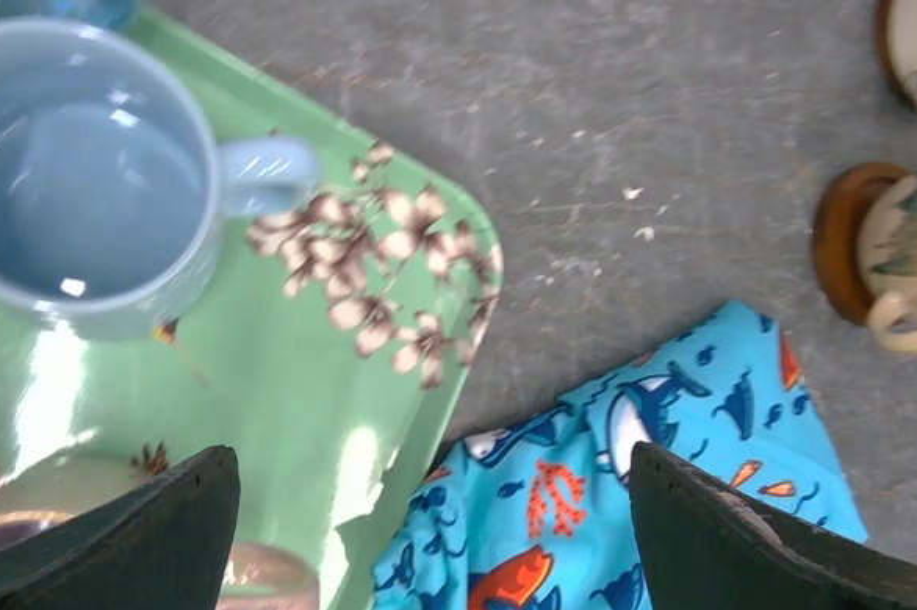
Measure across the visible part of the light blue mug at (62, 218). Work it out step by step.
True size ≈ 9.0 cm
Opposite edges: (11, 307), (155, 58)
Size in the image = √((155 - 11)² + (307 - 58)²) = 288 px
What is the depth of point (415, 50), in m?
0.340
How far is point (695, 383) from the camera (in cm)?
35.2
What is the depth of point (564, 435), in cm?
35.2
